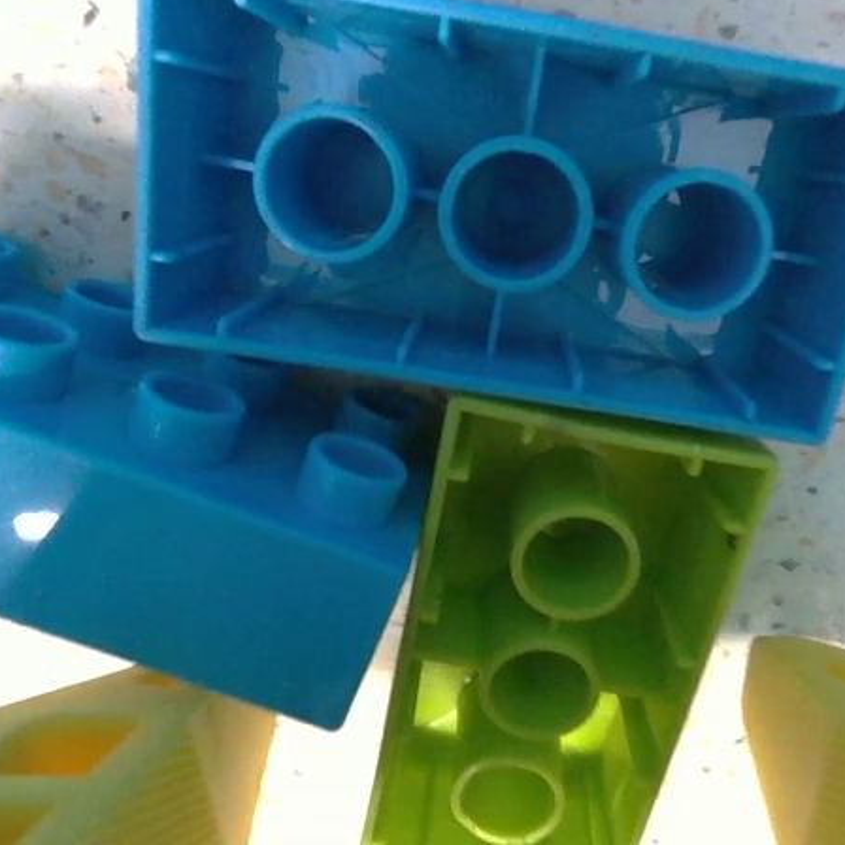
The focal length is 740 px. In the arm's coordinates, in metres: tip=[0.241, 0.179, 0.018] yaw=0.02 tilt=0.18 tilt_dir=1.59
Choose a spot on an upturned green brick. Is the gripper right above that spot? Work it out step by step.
Upturned green brick: pixel (551, 636)
Where the gripper would land: (507, 674)
Gap right in the image ≈ 0.004 m
Gap up in the image ≈ 0.013 m
Image right, in the arm's axes = (cos(yaw), sin(yaw)) = (cos(0.02), sin(0.02)) = (1.000, 0.020)
Image up, in the arm's axes = (-sin(yaw), cos(yaw)) = (-0.020, 1.000)
Move = gap right * image right + gap up * image up = 0.004 * (1.000, 0.020) + 0.013 * (-0.020, 1.000) = (0.004, 0.013) m
Goal = tip + move = (0.241, 0.179) + (0.004, 0.013) = (0.245, 0.192) m
Length of the move = sqrt(0.004^2 + 0.013^2) = 0.014 m
Lined up (within 0.02 m)? 0.014 < 0.02, so yes
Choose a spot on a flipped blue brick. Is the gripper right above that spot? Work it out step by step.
Flipped blue brick: pixel (532, 223)
Where the gripper would land: (507, 674)
Gap right in the image ≈ 0.003 m
Gap up in the image ≈ 0.055 m
Image right, in the arm's axes = (cos(yaw), sin(yaw)) = (cos(0.02), sin(0.02)) = (1.000, 0.020)
Image up, in the arm's axes = (-sin(yaw), cos(yaw)) = (-0.020, 1.000)
Move = gap right * image right + gap up * image up = 0.003 * (1.000, 0.020) + 0.055 * (-0.020, 1.000) = (0.002, 0.055) m
Goal = tip + move = (0.241, 0.179) + (0.002, 0.055) = (0.243, 0.234) m
Length of the move = sqrt(0.002^2 + 0.055^2) = 0.055 m
Lined up (within 0.02 m)? 0.055 >= 0.02, so no
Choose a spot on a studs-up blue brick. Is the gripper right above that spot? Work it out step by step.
Studs-up blue brick: pixel (138, 504)
Where the gripper would land: (507, 674)
Gap right in the image ≈ -0.031 m
Gap up in the image ≈ 0.034 m
Image right, in the arm's axes = (cos(yaw), sin(yaw)) = (cos(0.02), sin(0.02)) = (1.000, 0.020)
Image up, in the arm's axes = (-sin(yaw), cos(yaw)) = (-0.020, 1.000)
Move = gap right * image right + gap up * image up = -0.031 * (1.000, 0.020) + 0.034 * (-0.020, 1.000) = (-0.032, 0.033) m
Goal = tip + move = (0.241, 0.179) + (-0.032, 0.033) = (0.209, 0.212) m
Length of the move = sqrt((-0.032)^2 + 0.033^2) = 0.046 m
Lined up (within 0.02 m)? 0.046 >= 0.02, so no
